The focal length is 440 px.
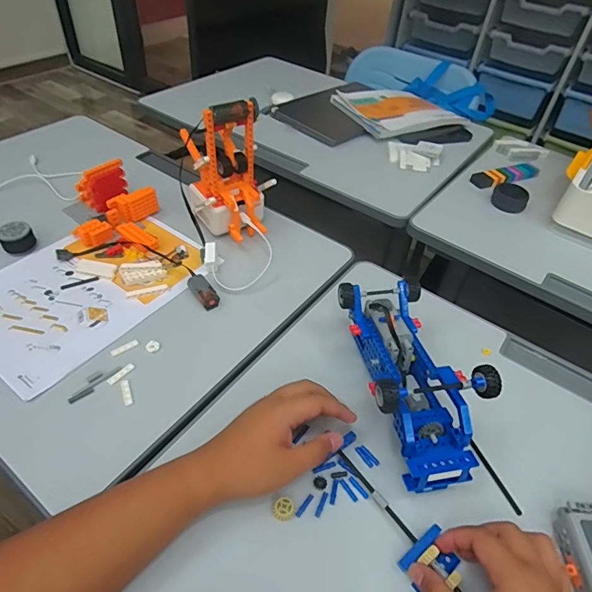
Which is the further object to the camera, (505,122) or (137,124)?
(137,124)

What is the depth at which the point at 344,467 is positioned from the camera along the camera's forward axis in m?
0.432

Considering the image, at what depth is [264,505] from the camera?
402 mm

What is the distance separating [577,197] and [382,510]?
62.4cm

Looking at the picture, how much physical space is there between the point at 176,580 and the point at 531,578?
274 millimetres

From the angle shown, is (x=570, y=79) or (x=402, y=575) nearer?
(x=402, y=575)

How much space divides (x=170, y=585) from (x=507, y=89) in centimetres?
208.0

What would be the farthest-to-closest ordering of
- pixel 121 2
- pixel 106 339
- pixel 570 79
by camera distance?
pixel 121 2 → pixel 570 79 → pixel 106 339

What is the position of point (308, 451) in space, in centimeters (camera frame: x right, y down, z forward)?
(1.1, 13.8, 39.0)

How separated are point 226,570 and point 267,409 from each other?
0.449 feet

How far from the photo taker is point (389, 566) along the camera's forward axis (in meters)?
0.374

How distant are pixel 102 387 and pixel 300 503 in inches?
9.71

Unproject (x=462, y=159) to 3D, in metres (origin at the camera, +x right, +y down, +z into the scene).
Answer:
(0.344, -0.280, 0.903)

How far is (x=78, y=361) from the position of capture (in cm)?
50.2

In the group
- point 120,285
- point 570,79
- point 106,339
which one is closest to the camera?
point 106,339

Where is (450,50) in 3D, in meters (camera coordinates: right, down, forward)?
(0.651, -1.033, 1.842)

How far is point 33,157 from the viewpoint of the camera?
0.804 metres

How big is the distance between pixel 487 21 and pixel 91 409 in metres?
1.999

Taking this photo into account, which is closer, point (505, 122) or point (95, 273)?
point (95, 273)

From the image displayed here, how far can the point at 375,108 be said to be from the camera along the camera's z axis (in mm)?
1001

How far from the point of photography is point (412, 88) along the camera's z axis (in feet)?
4.133

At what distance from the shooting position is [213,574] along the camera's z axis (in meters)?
0.369

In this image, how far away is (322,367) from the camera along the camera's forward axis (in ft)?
1.706
